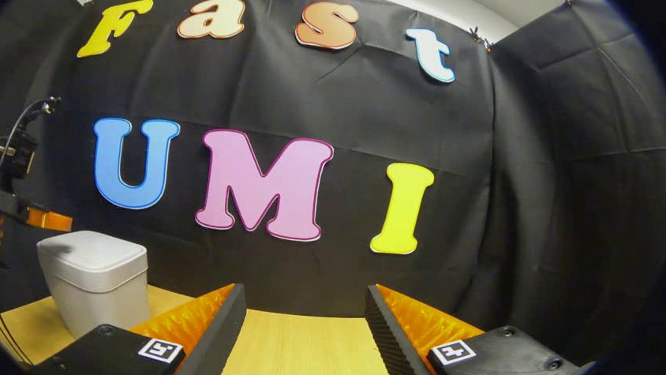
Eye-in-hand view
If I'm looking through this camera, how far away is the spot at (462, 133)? 74.2 cm.
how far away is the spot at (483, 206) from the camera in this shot 77.9 cm.
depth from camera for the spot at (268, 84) 63.1 cm.
